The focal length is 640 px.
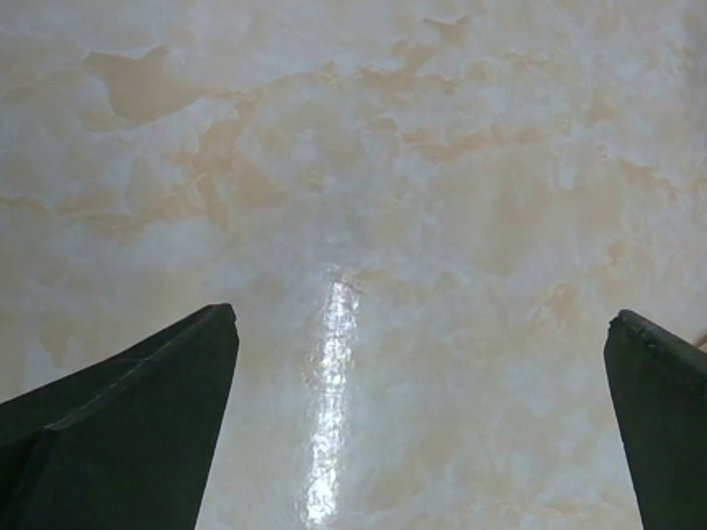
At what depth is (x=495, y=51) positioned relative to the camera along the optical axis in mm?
319

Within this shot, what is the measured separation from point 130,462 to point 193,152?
0.586 ft

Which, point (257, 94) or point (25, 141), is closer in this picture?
point (25, 141)

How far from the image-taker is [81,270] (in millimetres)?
246

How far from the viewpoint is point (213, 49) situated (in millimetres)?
263

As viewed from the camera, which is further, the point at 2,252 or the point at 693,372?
the point at 2,252

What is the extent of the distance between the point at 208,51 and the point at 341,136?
6.5cm

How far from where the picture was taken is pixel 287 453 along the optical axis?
278 millimetres

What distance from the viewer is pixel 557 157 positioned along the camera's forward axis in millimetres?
336

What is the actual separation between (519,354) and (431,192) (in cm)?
9.7

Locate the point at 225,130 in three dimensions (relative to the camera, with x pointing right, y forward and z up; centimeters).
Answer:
(-5.2, 26.6, 5.5)

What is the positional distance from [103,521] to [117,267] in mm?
169

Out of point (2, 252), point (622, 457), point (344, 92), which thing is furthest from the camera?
point (622, 457)

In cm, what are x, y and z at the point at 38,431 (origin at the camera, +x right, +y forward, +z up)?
(-3.9, 8.3, -2.1)

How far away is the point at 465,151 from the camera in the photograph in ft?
1.03

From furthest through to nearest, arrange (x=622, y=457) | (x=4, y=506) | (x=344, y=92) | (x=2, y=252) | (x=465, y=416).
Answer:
1. (x=622, y=457)
2. (x=465, y=416)
3. (x=344, y=92)
4. (x=2, y=252)
5. (x=4, y=506)

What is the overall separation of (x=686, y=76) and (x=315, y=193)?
0.850ft

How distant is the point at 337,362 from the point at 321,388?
13 mm

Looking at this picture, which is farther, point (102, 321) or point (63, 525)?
point (102, 321)

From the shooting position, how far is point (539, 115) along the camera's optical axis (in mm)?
331

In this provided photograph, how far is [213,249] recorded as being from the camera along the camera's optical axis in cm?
26.5

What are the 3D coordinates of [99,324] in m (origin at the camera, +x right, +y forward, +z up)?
(-0.095, 0.249, -0.022)

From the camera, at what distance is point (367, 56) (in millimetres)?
291
